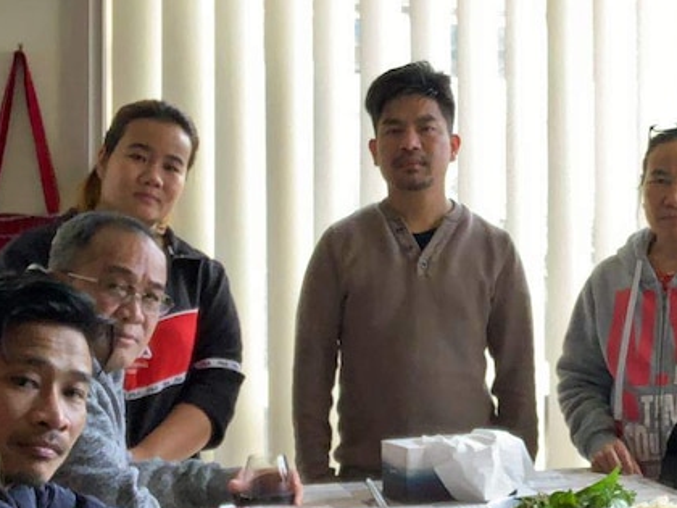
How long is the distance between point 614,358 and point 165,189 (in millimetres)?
1100

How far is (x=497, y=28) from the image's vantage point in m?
3.53

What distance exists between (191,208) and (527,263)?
39.5 inches

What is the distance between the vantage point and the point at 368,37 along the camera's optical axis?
3440 millimetres

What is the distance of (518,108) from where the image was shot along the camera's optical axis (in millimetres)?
3518

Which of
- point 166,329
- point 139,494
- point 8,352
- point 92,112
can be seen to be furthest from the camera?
point 92,112

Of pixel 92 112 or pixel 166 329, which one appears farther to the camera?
pixel 92 112

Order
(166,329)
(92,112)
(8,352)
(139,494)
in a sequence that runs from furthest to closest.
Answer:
(92,112) > (166,329) > (139,494) > (8,352)

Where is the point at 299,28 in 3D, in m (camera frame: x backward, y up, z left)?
(-3.43, 0.64, 0.11)

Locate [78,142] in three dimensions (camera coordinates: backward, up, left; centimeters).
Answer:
(-328, 30, 69)

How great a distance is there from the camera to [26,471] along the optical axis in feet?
4.92

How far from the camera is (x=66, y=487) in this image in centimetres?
176

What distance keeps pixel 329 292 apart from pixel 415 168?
1.22 ft

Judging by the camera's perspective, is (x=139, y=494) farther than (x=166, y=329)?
No

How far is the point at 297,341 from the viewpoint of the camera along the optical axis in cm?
296

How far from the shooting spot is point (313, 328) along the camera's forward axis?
293 centimetres

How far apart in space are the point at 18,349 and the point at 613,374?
63.5 inches

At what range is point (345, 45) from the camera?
343 centimetres

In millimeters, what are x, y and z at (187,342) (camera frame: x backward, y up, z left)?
(-2633, -196, 329)

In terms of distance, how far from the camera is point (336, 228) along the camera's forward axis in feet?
9.73

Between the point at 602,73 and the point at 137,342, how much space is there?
80.4 inches

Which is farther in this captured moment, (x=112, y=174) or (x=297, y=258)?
(x=297, y=258)

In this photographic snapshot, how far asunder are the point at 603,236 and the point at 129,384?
1.63 meters
